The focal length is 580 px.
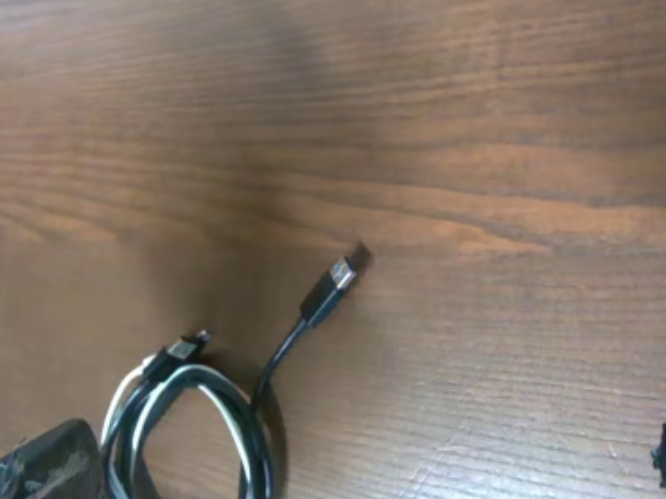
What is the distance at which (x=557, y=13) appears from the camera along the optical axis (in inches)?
10.59

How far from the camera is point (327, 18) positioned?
1.124ft

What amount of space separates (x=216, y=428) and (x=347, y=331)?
0.10m

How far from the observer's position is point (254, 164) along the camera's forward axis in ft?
1.16

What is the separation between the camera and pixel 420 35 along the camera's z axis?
0.31 meters

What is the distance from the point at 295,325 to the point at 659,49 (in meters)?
0.22

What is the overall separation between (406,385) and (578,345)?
0.08 metres

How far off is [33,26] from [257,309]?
36.4 cm

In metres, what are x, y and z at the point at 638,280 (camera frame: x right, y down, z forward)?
(0.125, 0.013, 0.230)

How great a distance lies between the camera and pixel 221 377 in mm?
323

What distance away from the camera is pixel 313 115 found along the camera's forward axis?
33.5cm

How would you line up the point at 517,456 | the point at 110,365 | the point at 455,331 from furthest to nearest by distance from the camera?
the point at 110,365
the point at 455,331
the point at 517,456

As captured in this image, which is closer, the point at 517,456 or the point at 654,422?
the point at 654,422

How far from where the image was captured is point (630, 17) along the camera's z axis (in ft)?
0.82

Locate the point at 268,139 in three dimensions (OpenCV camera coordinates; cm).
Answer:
(-3.8, -6.6, 35.1)

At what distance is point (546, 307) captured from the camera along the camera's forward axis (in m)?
0.25

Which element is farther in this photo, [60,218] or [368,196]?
[60,218]

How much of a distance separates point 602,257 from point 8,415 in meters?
0.42

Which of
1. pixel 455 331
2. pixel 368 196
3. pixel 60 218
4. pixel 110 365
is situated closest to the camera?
pixel 455 331

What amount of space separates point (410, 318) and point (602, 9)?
16.7 cm

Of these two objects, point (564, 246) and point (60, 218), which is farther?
point (60, 218)

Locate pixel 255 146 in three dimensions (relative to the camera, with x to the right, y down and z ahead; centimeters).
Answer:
(-4.6, -6.2, 35.5)

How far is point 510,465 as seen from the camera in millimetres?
243
